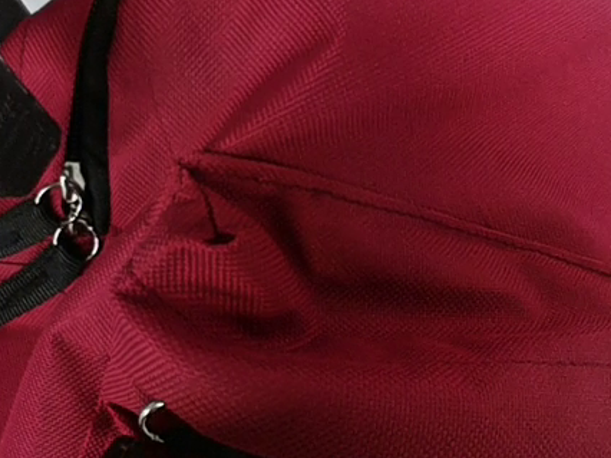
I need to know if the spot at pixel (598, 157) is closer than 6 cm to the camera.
no
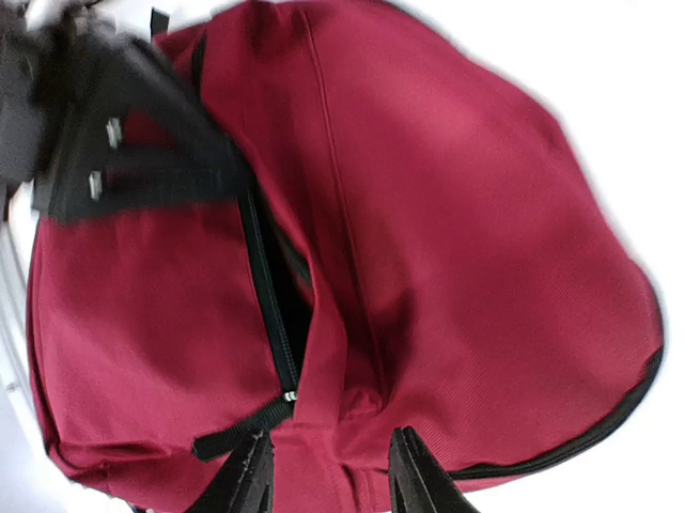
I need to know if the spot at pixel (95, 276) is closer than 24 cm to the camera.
yes
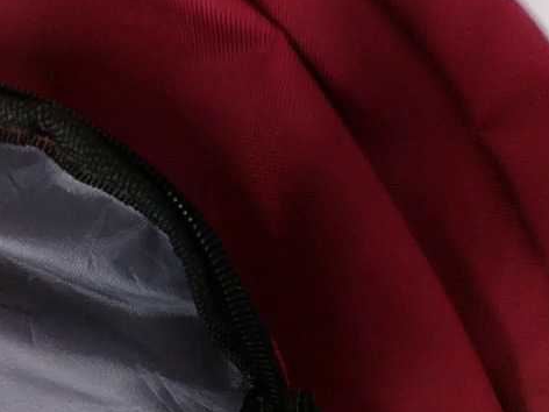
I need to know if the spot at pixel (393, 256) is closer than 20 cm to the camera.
yes
